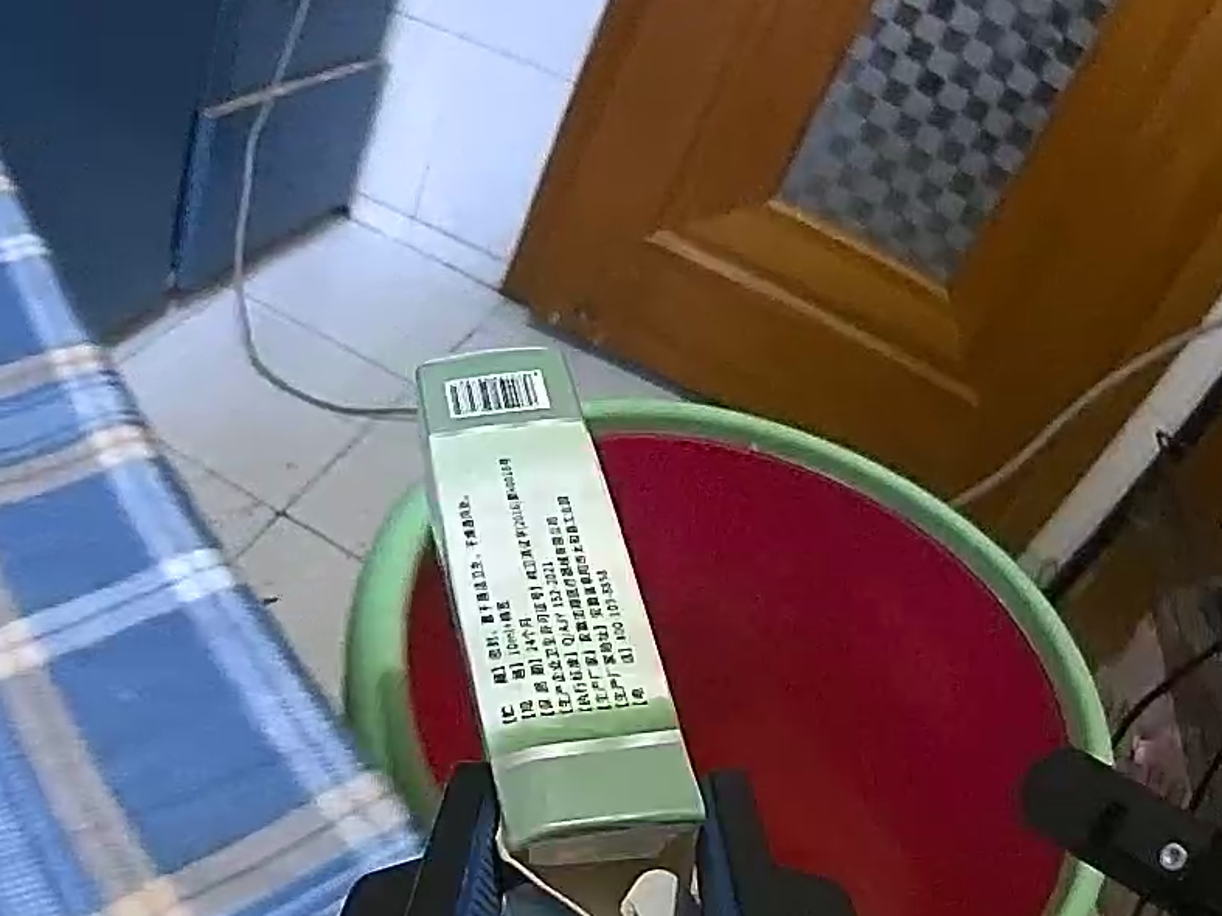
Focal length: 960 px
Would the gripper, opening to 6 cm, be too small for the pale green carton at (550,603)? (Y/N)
N
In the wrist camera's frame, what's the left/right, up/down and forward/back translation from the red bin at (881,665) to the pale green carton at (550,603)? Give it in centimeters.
left: 12.3 / up: 4.4 / back: 26.6
